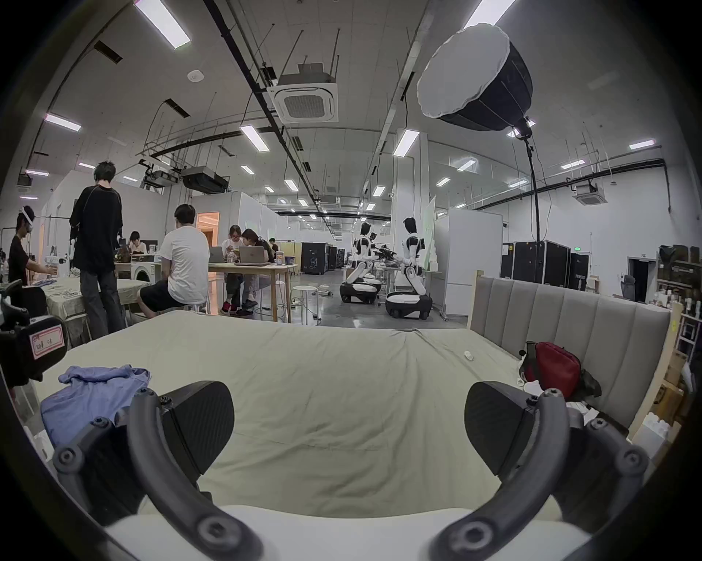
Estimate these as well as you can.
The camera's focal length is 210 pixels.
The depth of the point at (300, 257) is 791 centimeters.
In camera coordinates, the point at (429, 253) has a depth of 351 centimeters.
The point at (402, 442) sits 37 centimeters from the camera.
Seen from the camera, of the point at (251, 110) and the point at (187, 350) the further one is the point at (251, 110).
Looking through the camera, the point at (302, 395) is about 53 centimeters away.
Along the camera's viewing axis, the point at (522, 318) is 72 centimeters out.
